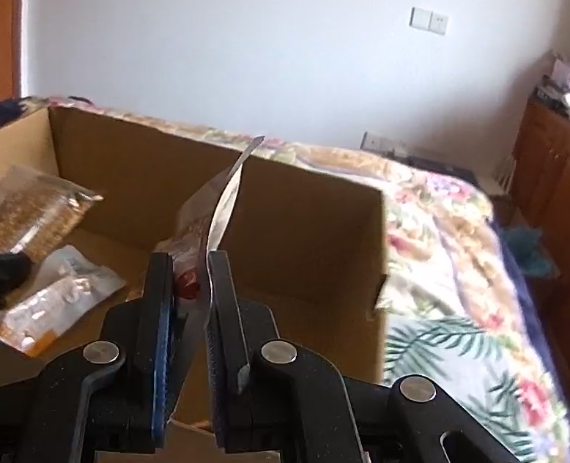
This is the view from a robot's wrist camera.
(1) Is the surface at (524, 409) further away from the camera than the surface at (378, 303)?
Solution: Yes
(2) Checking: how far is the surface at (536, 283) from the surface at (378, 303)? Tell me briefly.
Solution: 151.0 centimeters
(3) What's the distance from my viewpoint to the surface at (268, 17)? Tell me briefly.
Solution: Approximately 179.4 centimeters.
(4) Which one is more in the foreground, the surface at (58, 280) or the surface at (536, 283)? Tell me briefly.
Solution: That's the surface at (58, 280).
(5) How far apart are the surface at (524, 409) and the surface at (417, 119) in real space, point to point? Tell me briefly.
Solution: Roughly 182.3 centimeters.
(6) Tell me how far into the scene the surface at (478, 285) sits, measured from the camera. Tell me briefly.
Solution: 94.4 centimeters from the camera.
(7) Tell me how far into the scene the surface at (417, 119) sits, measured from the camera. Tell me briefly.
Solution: Approximately 199.0 centimeters.
